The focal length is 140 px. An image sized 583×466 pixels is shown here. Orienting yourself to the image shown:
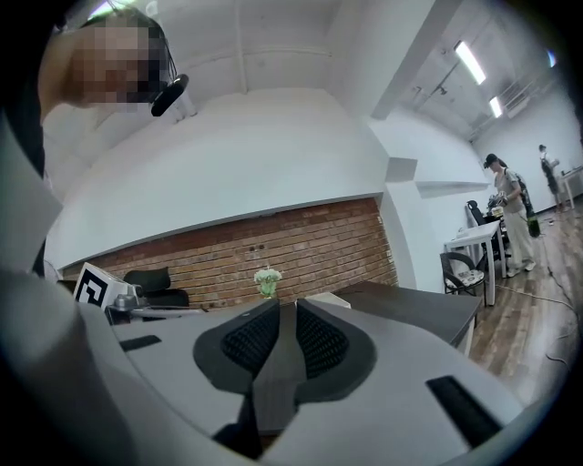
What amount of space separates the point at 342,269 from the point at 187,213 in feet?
4.13

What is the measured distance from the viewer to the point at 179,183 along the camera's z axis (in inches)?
36.33

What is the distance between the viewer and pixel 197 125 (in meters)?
1.08

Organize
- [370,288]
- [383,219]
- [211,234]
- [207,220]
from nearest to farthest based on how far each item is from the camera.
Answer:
[370,288] → [207,220] → [211,234] → [383,219]

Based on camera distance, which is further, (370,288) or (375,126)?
(375,126)

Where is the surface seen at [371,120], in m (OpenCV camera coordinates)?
(0.764, -1.034, 0.972)

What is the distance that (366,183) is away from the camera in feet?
3.40

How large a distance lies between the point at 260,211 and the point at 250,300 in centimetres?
65.0

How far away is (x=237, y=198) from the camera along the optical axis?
3.046ft

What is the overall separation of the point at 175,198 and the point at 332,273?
4.486 ft

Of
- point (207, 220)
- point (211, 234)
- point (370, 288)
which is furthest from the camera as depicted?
point (211, 234)

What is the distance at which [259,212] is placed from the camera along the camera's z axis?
945 mm

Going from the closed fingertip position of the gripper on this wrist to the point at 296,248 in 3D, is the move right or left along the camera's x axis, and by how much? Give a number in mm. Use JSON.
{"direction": "right", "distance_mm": 56}

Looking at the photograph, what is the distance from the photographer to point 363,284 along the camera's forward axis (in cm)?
91.3

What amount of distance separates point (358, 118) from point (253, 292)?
179.3 cm

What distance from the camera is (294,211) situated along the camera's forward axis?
1085 mm

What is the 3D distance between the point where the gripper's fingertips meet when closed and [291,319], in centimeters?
70.8

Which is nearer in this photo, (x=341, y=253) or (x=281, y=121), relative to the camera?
(x=341, y=253)

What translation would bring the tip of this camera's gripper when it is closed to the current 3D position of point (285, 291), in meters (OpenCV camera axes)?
(-0.024, 0.392, 0.836)

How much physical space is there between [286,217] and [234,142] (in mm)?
813

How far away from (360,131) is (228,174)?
1.27 metres

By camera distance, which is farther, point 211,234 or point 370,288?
point 211,234

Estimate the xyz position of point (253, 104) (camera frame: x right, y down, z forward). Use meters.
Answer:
(-0.406, -1.418, 1.191)

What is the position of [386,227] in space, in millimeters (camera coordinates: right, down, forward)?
(868, -21, 1083)

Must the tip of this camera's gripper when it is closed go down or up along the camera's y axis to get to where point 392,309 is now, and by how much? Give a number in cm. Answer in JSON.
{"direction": "down", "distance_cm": 28.9}

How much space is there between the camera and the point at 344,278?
98.9cm

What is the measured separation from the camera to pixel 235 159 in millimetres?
997
